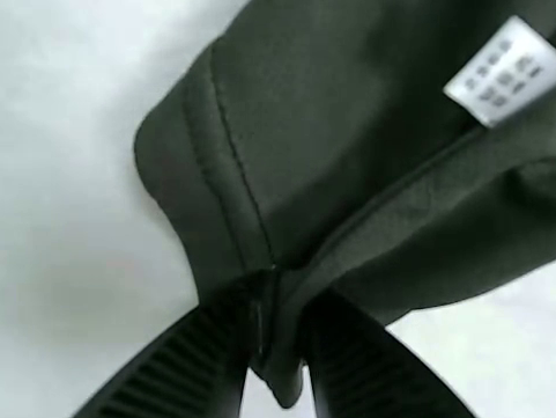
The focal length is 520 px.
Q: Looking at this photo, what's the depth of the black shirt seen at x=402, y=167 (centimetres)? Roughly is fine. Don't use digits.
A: Eleven centimetres.
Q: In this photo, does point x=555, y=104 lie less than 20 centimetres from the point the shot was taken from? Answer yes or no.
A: Yes.
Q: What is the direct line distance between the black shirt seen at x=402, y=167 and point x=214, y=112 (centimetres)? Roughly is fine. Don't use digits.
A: Four centimetres.
